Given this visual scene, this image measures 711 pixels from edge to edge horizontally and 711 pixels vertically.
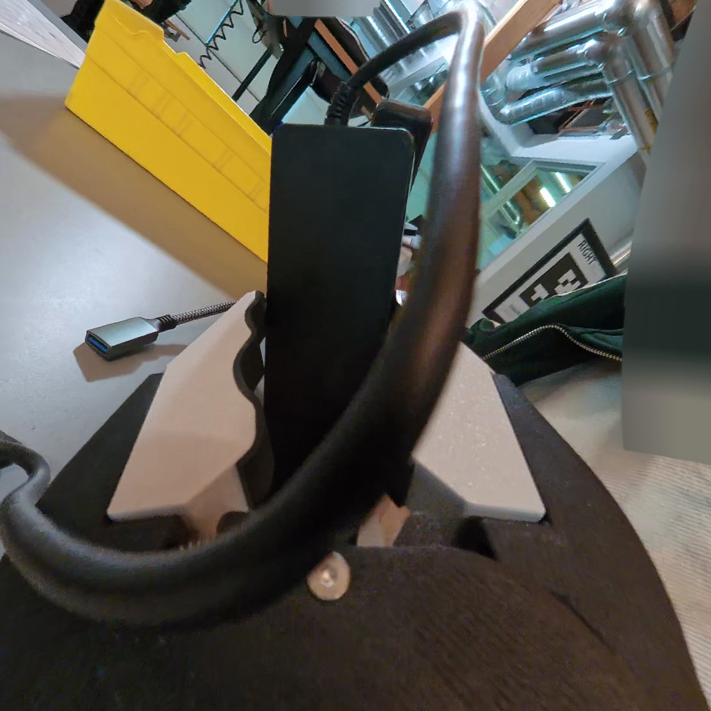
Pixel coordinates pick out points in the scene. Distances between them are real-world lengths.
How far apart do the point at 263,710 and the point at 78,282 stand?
0.216 metres

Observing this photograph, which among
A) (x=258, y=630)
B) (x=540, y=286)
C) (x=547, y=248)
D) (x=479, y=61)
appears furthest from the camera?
(x=547, y=248)

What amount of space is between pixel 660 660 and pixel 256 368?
0.304 ft

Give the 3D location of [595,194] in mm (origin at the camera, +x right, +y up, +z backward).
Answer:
(1876, 1295, -2872)

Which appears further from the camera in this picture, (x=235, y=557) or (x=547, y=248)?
(x=547, y=248)

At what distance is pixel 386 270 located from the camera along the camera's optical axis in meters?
0.123

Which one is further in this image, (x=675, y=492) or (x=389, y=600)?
(x=675, y=492)

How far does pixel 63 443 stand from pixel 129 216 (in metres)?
0.213

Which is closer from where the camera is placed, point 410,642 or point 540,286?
point 410,642

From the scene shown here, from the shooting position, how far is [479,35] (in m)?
0.082

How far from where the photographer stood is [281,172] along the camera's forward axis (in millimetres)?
115

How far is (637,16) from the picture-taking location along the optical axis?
1.851m

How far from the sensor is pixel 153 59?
11.55 inches

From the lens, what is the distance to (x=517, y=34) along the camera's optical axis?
2397 mm

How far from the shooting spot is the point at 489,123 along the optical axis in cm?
394.1

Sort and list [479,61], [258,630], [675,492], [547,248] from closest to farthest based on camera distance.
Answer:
[258,630] < [479,61] < [675,492] < [547,248]

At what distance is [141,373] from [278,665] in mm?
169

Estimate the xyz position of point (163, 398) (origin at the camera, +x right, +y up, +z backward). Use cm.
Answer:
(-4.5, -1.0, -8.3)

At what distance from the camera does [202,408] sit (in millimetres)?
81

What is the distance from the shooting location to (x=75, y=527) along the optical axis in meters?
0.059

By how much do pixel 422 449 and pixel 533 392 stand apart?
300 millimetres

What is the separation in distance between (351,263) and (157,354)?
0.136m

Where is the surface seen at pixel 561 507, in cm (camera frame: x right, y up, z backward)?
(3.6, -2.6, -6.7)
